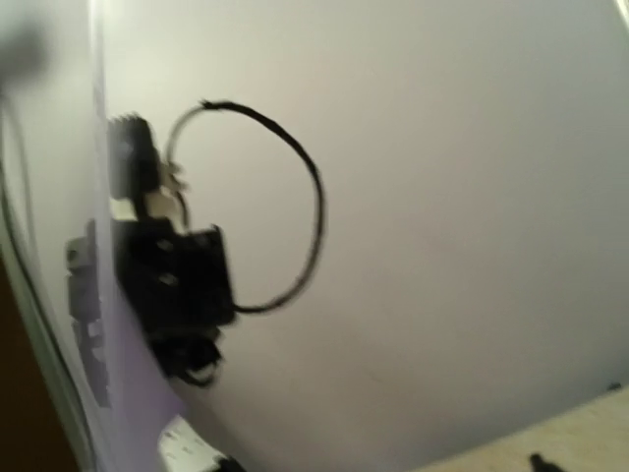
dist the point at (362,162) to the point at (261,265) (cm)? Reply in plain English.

I'd say 20.1 cm.

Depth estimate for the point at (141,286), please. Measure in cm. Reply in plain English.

About 25.7 cm from the camera.

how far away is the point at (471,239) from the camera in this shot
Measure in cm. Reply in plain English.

69.6 cm.

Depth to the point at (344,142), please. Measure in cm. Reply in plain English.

That's 69.6 cm.

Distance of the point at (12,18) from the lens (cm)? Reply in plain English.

Approximately 69.1 cm.

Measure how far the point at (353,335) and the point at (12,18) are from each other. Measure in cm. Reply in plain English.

The distance is about 72.4 cm.

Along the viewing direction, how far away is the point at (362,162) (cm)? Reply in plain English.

The point at (362,162) sits about 69.6 cm away.

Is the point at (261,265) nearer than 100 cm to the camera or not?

Yes

